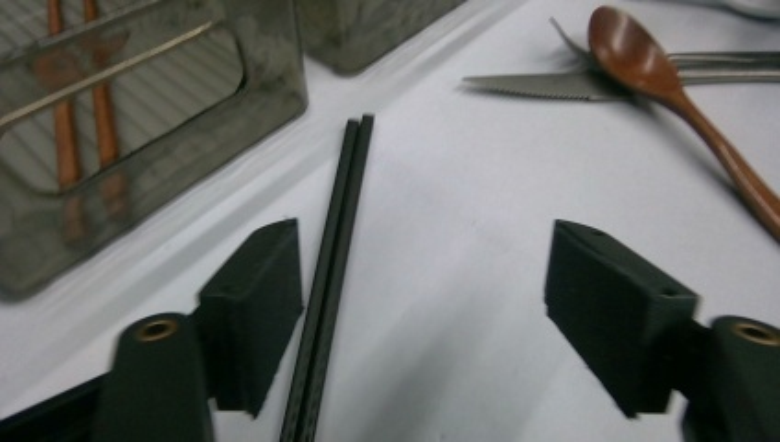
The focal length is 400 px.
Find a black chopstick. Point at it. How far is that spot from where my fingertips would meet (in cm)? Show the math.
Where the fingertips would meet: pixel (424, 247), depth ~ 11.4 cm
Black chopstick: pixel (304, 400), depth ~ 13.1 cm
Forward = object depth - fingertip depth = 13.1 - 11.4 = 1.7 cm
Right of the fingertips ~ -3.8 cm
Down from the fingertips ~ 5.2 cm
Total distance = sqrt(forward**2 + right**2 + down**2) = sqrt(1.7**2 + (-3.8)**2 + 5.2**2) = 6.7 cm
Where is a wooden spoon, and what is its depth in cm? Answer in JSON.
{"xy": [630, 54], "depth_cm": 21.8}
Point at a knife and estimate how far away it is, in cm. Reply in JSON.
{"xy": [585, 85], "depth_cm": 22.3}
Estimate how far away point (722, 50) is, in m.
0.26
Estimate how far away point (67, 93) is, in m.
0.12
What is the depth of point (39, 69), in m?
0.11
